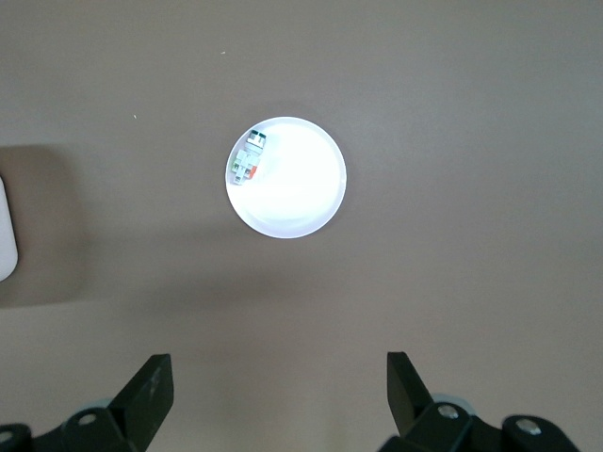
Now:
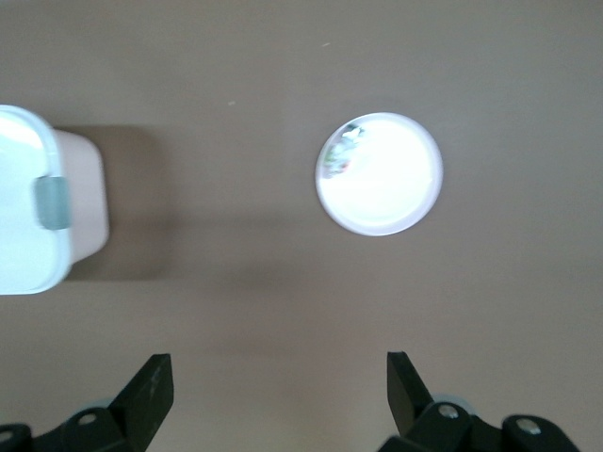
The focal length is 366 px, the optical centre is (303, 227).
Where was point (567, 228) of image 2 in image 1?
[474, 215]
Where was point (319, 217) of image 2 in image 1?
[234, 224]
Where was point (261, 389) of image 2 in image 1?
[194, 402]
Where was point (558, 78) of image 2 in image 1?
[449, 73]
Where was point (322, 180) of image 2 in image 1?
[232, 187]
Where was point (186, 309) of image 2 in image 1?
[108, 328]
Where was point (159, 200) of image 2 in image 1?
[70, 219]
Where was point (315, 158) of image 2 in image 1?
[223, 166]
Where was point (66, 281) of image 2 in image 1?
out of view
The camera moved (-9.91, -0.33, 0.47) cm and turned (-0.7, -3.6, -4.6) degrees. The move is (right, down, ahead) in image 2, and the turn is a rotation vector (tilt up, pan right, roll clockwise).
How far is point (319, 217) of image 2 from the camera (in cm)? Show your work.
Same point in image 1: (234, 224)
Lens distortion: small
Without the rotation = (234, 224) rotated by (0.7, 3.6, 4.6) degrees = (258, 215)
Disparity in x = 258 - 319 = -61 px
Pixels from centre = 258 - 303 = -45 px
Depth = (focal length * move right - pixels from centre * move ahead) / disparity = (366 * (-9.91) - (-45) * 0.47) / (-61) = (-3627.06 - (-21.15)) / (-61) = -3605.91 / (-61) = 59.1 cm
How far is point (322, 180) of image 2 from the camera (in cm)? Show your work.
Same point in image 1: (232, 187)
Lens distortion: small
Without the rotation = (232, 187) rotated by (0.7, 3.6, 4.6) degrees = (259, 178)
Disparity in x = 259 - 322 = -63 px
Pixels from centre = 259 - 303 = -44 px
Depth = (focal length * move right - pixels from centre * move ahead) / disparity = (366 * (-9.91) - (-44) * 0.47) / (-63) = (-3627.06 - (-20.68)) / (-63) = -3606.38 / (-63) = 57.2 cm
